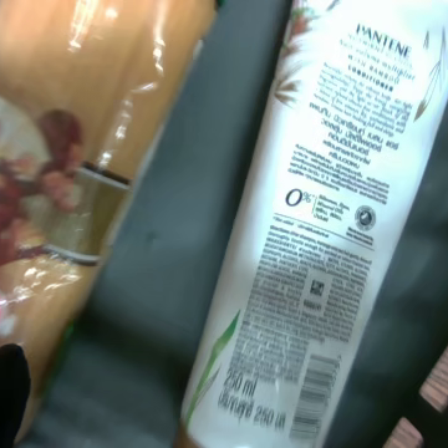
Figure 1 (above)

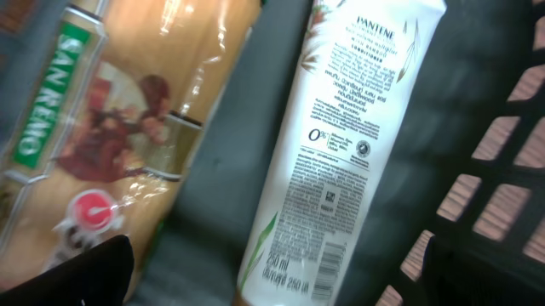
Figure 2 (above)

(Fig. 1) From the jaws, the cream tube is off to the right as seen in the photo.
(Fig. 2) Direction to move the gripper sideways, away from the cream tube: left.
